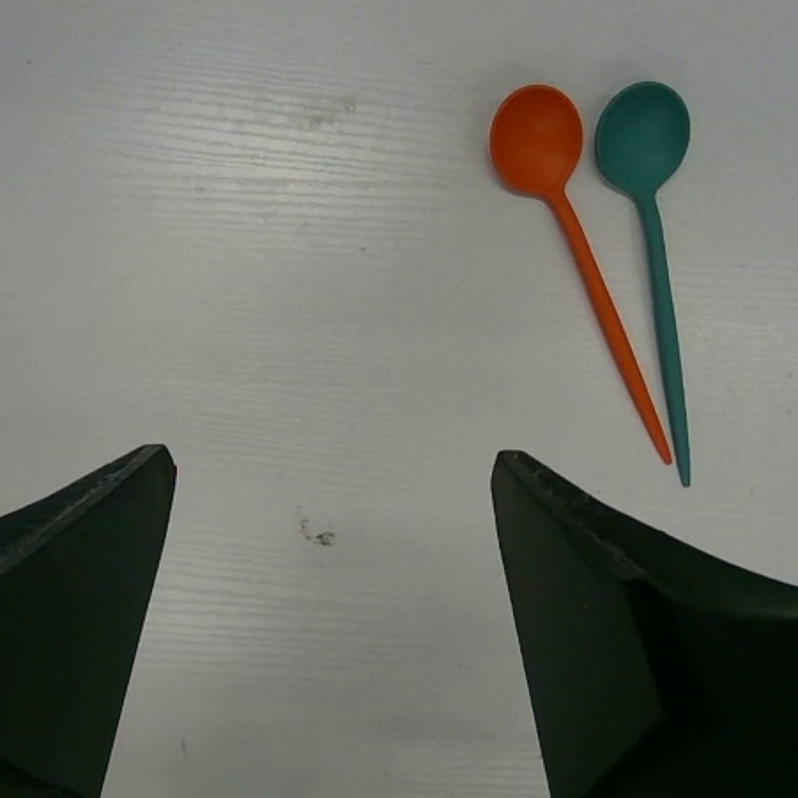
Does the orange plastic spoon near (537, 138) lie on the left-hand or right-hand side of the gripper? Right
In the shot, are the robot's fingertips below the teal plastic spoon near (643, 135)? Yes
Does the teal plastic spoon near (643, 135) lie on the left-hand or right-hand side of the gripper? Right
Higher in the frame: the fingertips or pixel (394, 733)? The fingertips
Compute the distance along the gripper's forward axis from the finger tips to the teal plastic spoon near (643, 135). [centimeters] Approx. 18.3 cm
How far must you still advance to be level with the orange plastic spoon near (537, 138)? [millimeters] Approx. 180 mm
